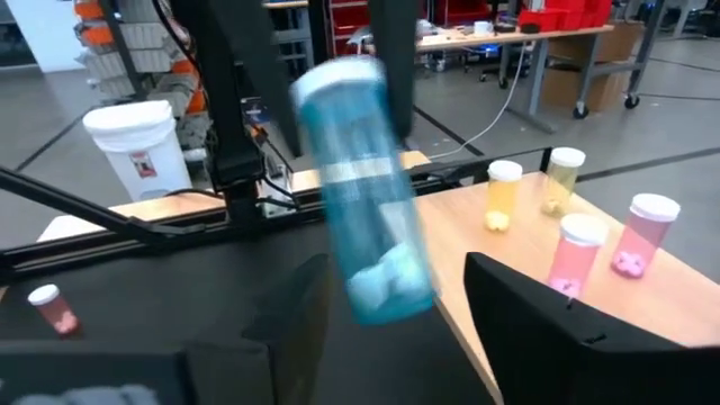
How far does the camera sit from the point at column 204, row 109?
(A) 115.0 inches
(B) 78.4 inches
(A)
How far does the camera sit from the point at column 366, row 378?
(A) 7.8 inches
(B) 14.7 inches
(B)
How far does the camera sit from the point at column 197, row 64?
(A) 24.4 inches
(B) 17.3 inches
(C) 48.7 inches
(D) 34.5 inches
(B)
How far does the camera sit from the point at column 433, row 339?
(A) 16.1 inches
(B) 8.1 inches
(C) 32.1 inches
(D) 4.0 inches
(A)
